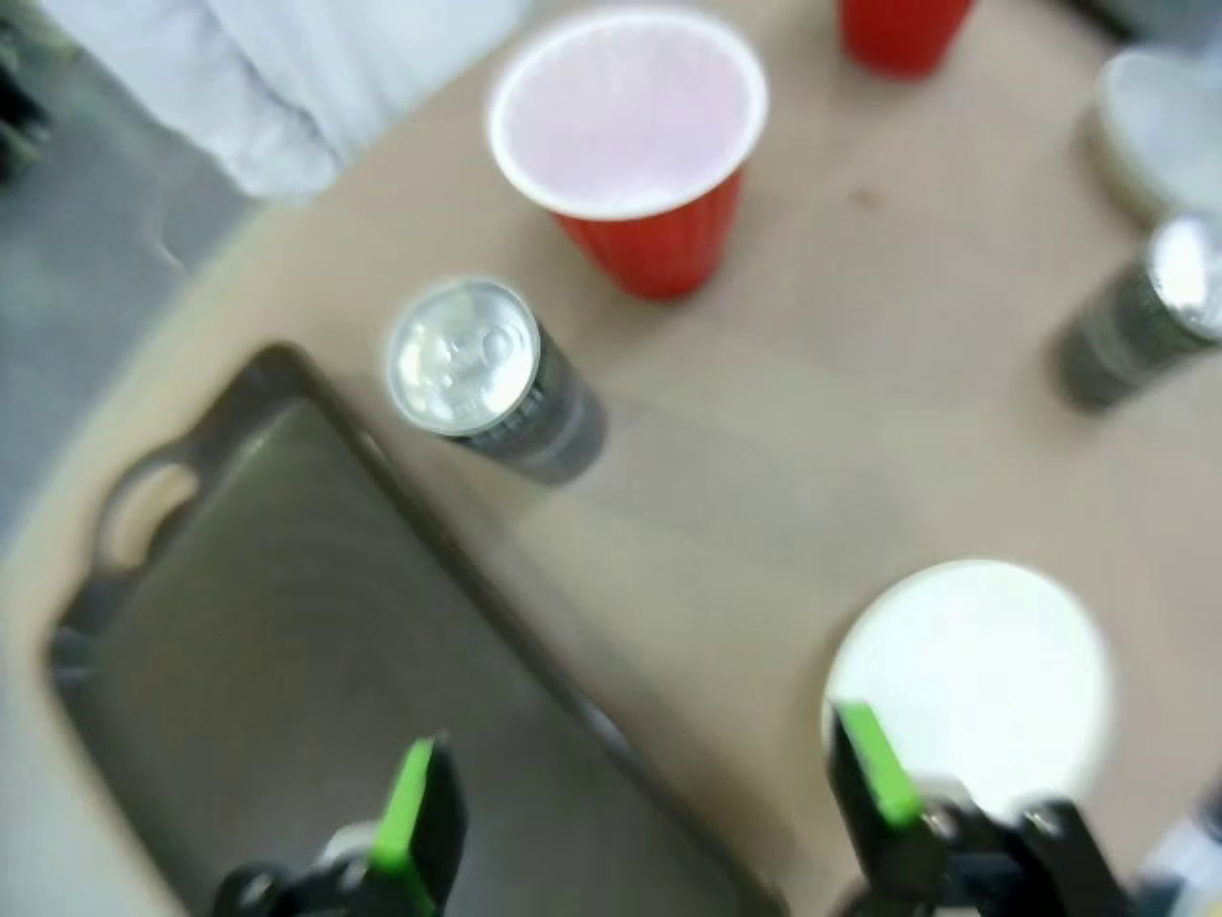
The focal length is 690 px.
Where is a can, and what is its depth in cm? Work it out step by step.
Pixel: (478, 373)
Edges: (472, 448), (532, 312)
Span in pixels = √((532 − 472)² + (448 − 312)²) = 149 px
Actual span ≈ 4.6 cm
Depth = focal length × actual span / span in pixels = 690 × 4.6 / 149 = 21.3 cm
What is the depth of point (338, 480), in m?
0.329
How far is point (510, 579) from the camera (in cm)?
30.7
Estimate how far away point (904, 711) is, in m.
0.256
